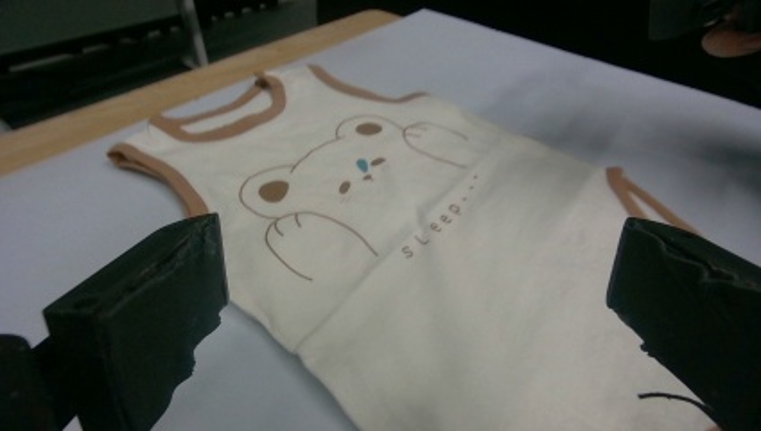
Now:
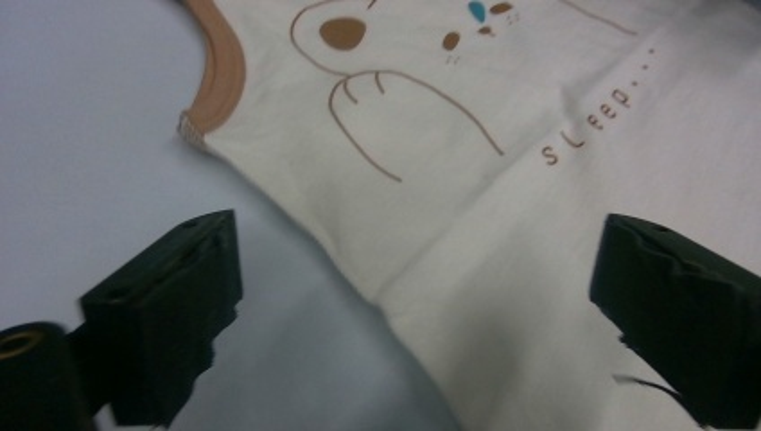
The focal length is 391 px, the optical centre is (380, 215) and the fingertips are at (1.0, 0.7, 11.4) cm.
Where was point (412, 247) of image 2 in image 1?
[318, 318]
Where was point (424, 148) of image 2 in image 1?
[327, 257]
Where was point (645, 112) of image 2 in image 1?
[469, 216]
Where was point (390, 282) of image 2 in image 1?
[304, 339]
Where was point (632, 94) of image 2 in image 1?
[462, 206]
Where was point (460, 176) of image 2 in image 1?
[349, 272]
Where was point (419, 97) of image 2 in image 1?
[323, 226]
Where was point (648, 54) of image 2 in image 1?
[473, 179]
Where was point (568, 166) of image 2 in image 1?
[418, 256]
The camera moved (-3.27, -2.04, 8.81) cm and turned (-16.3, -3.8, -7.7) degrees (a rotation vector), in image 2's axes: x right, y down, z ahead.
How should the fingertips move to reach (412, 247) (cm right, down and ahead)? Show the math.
In image 1: (318, 318)
Lens distortion: small
Without the rotation = (318, 318) rotated by (16.3, 3.8, 7.7) degrees = (341, 197)
Disparity in x = 341 - 412 = -71 px
Pixels from centre = 341 - 380 = -39 px
Depth = (focal length × move right - pixels from centre × move ahead) / disparity = (391 × (-3.27) - (-39) × 8.81) / (-71) = (-1278.57 - (-343.59)) / (-71) = -934.98 / (-71) = 13.2 cm
Right of the camera = (x - centre x) × depth / focal length = (412 - 380) × 13.2 / 391 = 1.1 cm
Down from the camera = (y - centre y) × depth / focal length = (247 - 215) × 13.2 / 391 = 1.1 cm
From the fingertips = (right, down, depth) - fingertips = (1.1, 1.1, 13.2) - (1.0, 0.7, 11.4) = (0.1, 0.4, 1.8) cm
Between the fingers? no
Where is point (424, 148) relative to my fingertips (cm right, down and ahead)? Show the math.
In image 1: (327, 257)
Lens distortion: small
Without the rotation = (327, 257) rotated by (16.3, 3.8, 7.7) degrees = (355, 139)
Disparity in x = 355 - 424 = -69 px
Pixels from centre = 355 - 380 = -25 px
Depth = (focal length × move right - pixels from centre × move ahead) / disparity = (391 × (-3.27) - (-25) × 8.81) / (-69) = (-1278.57 - (-220.25)) / (-69) = -1058.32 / (-69) = 15.3 cm
Right of the camera = (x - centre x) × depth / focal length = (424 - 380) × 15.3 / 391 = 1.7 cm
Down from the camera = (y - centre y) × depth / focal length = (148 - 215) × 15.3 / 391 = -2.6 cm
From the fingertips = (right, down, depth) - fingertips = (1.7, -2.6, 15.3) - (1.0, 0.7, 11.4) = (0.7, -3.3, 3.9) cm
Between the fingers? no
